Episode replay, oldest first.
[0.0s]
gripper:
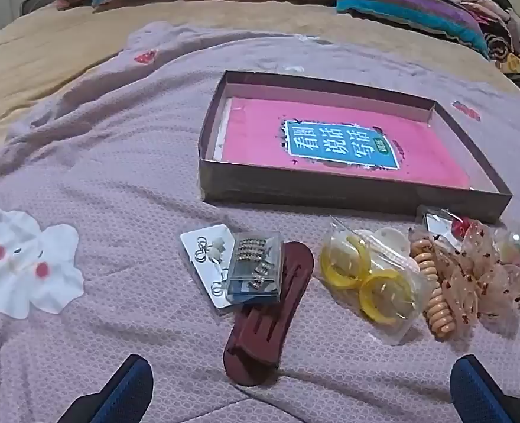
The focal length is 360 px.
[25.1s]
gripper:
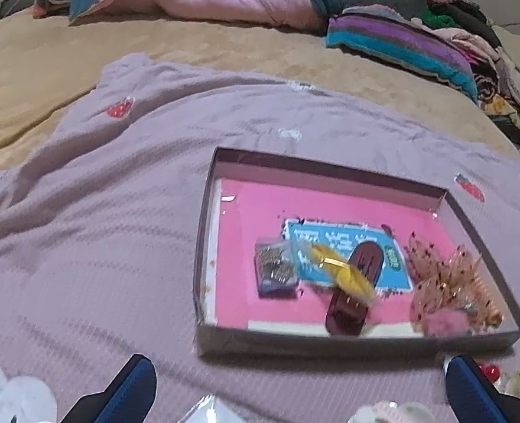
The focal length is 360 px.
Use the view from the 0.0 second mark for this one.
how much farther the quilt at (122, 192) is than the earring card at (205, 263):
5 centimeters
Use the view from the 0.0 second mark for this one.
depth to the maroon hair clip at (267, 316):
22 centimeters
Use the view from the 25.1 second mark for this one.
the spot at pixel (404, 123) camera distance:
68 centimeters
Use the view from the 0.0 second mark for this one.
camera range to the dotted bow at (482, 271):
24 centimeters
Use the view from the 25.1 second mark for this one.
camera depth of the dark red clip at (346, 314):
27 centimeters
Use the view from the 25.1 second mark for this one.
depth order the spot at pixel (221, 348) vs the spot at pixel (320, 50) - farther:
the spot at pixel (320, 50)
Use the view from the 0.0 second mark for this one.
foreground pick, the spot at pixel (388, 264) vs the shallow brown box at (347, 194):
the spot at pixel (388, 264)
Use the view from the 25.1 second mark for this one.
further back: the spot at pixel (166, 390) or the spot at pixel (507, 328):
the spot at pixel (507, 328)
